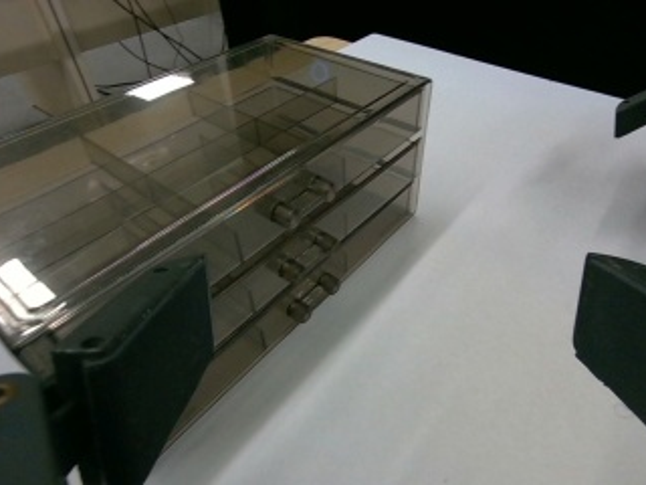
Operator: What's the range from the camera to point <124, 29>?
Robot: 1464 millimeters
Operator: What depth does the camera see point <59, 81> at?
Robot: 1519 millimeters
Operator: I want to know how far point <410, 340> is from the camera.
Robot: 248 millimeters
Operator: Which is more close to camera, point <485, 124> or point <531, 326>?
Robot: point <531, 326>
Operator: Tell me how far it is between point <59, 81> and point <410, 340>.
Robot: 1678 millimeters
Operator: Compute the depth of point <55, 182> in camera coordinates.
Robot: 247 millimeters
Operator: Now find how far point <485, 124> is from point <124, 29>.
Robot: 1435 millimeters
